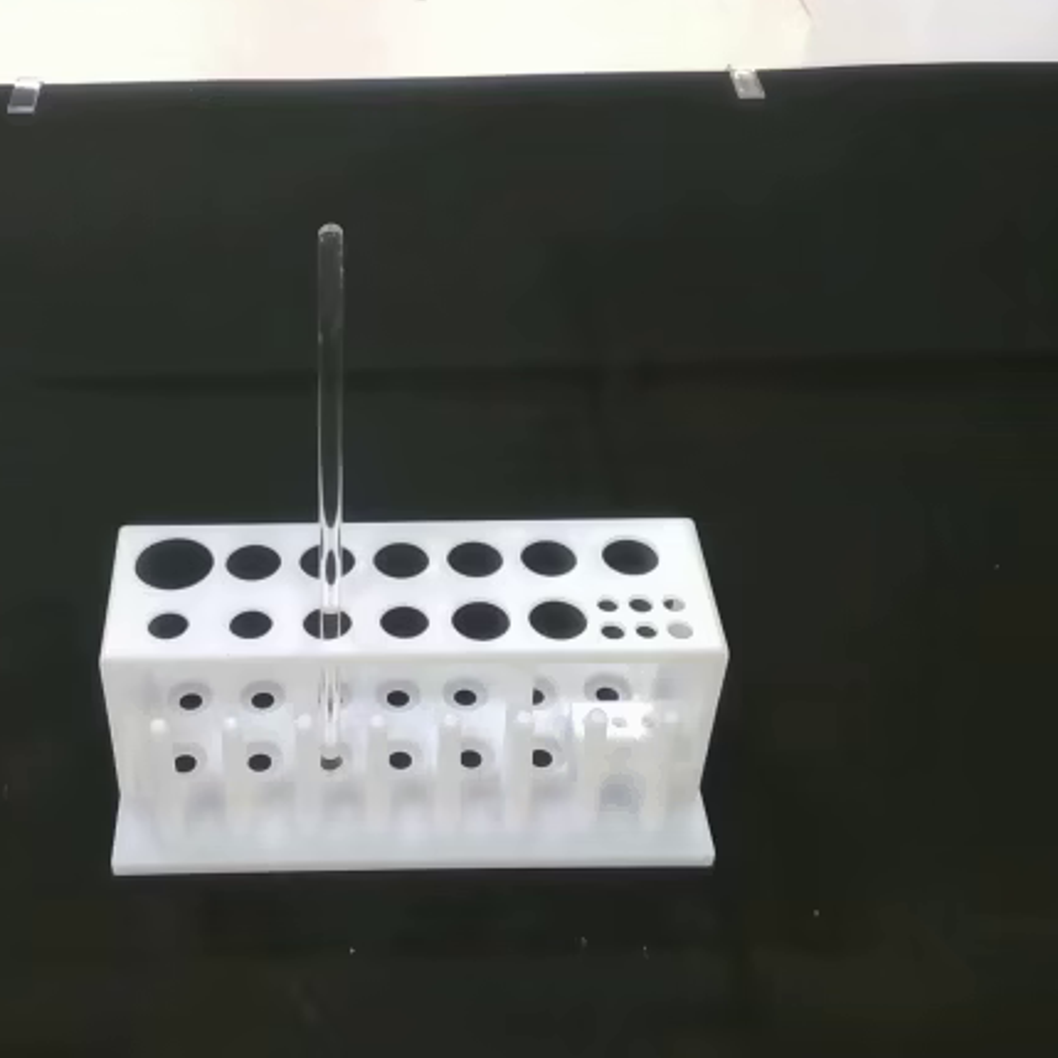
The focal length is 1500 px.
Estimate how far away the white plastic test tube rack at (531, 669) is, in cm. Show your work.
Real size ≈ 22.6 cm
Edge pixels: (107, 700), (719, 691)
Size in pixels = √((719 - 107)² + (700 - 691)²) = 612 px
Depth = focal length · real size / size in pixels = 1500 · 22.6 / 612 = 55.4 cm
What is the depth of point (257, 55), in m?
2.63
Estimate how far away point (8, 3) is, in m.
2.76
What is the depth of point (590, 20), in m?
2.73
